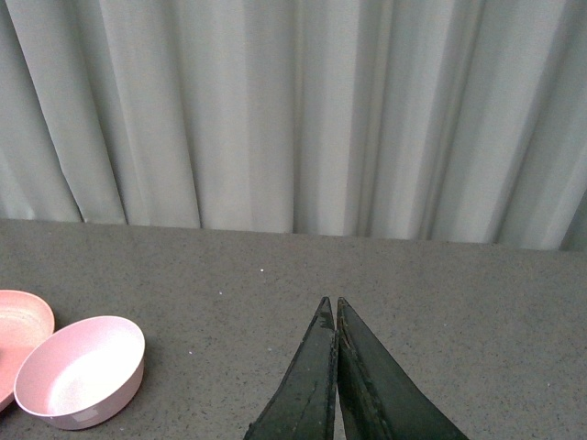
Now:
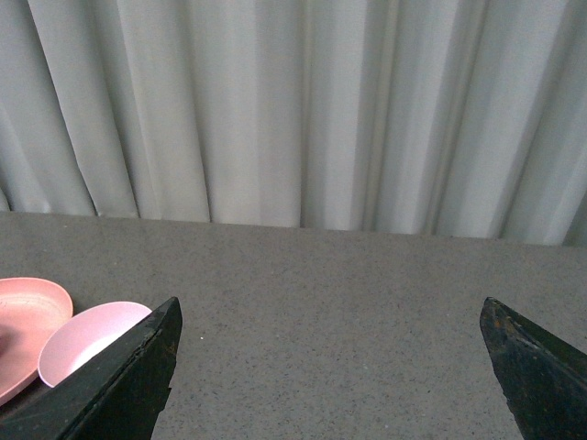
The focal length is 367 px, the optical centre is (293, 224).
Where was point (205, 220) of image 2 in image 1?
[195, 226]
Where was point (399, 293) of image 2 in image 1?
[395, 302]
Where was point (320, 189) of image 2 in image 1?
[313, 193]
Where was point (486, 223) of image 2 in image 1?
[483, 227]
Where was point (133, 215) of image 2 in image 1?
[120, 222]
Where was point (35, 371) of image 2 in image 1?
[11, 393]
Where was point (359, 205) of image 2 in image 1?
[354, 210]
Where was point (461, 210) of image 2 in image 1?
[457, 214]
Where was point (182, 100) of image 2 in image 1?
[170, 103]
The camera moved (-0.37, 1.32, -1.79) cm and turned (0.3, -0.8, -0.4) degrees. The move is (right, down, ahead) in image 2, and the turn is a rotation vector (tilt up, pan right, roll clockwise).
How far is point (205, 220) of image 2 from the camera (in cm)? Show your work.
Same point in image 1: (195, 226)
Lens distortion: small
Without the rotation = (195, 226) rotated by (-0.3, 0.8, 0.4) degrees = (200, 227)
Shift in y = 227 − 220 = 7 px, too small to triangulate
Depth by eye ≈ 71.8 cm
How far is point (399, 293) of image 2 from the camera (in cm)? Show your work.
Same point in image 1: (395, 302)
Lens distortion: small
Without the rotation = (395, 302) rotated by (-0.3, 0.8, 0.4) degrees = (400, 305)
Shift in y = 305 − 293 = 12 px
Pixels from centre = 305 − 224 = 81 px
Depth = (focal length × move down − pixels from centre × move ahead) ÷ shift = (367 × 1.32 − 81 × (-1.79)) ÷ 12 = (484.44 − (-144.99)) ÷ 12 = 629.43 ÷ 12 = 52.5 cm
